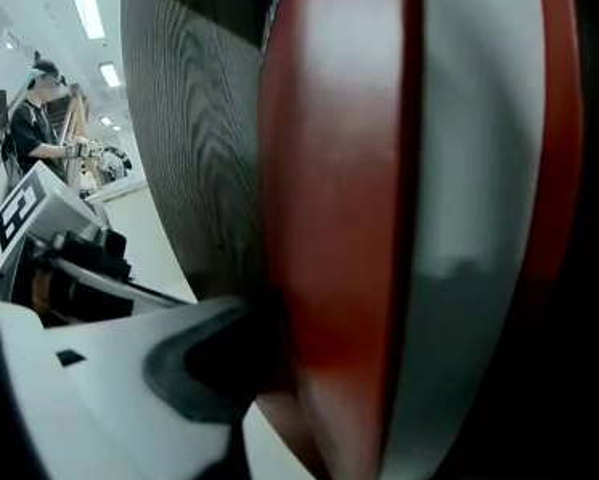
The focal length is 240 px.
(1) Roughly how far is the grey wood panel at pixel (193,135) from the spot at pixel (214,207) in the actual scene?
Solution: 5.4 cm
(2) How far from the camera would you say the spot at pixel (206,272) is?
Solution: 19.8 cm
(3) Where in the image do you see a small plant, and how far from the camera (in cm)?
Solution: Small plant not visible
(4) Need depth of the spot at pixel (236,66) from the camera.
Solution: 15.6 cm
